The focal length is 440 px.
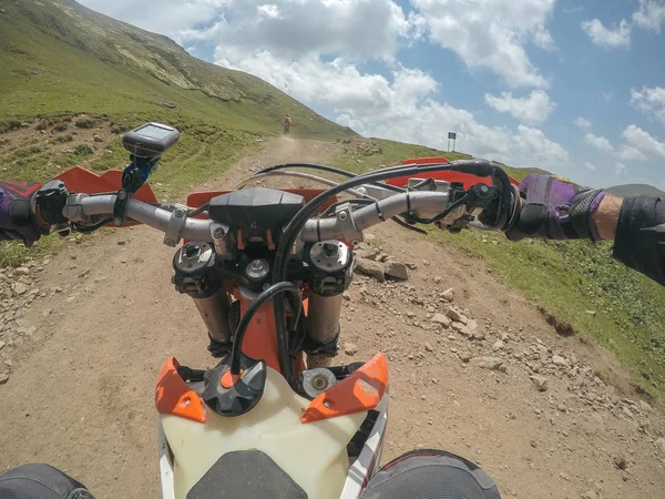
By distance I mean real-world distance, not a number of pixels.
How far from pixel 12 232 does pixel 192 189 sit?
33.2ft

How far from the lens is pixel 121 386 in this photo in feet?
15.9

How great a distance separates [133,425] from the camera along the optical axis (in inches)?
173

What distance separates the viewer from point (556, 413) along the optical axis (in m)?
5.49

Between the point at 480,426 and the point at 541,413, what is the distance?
998mm

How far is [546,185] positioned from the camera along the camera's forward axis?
2.03 meters

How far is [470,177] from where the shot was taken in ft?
7.18

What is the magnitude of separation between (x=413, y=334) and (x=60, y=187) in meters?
4.83

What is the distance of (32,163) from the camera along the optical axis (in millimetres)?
11734

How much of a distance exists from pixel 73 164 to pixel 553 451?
13.2m

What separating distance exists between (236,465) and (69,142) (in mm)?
15834

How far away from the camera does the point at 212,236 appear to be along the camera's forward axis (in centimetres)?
196

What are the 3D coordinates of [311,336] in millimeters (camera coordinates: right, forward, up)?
(-115, 2463, -488)

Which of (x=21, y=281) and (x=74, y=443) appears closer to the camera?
(x=74, y=443)

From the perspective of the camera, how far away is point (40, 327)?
18.9 feet

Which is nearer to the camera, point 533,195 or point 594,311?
point 533,195

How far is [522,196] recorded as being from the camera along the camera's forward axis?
208 cm

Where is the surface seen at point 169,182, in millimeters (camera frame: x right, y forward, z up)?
(-4511, 12117, 1850)

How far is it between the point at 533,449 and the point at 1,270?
25.8 ft

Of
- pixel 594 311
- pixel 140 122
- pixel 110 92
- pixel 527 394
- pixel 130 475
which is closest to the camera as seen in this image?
pixel 130 475

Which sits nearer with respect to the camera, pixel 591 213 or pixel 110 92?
pixel 591 213

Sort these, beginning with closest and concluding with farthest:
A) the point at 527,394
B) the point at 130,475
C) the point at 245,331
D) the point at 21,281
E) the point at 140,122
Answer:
the point at 245,331 → the point at 130,475 → the point at 527,394 → the point at 21,281 → the point at 140,122

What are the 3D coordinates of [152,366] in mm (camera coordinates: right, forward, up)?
(-2105, 5133, -1367)
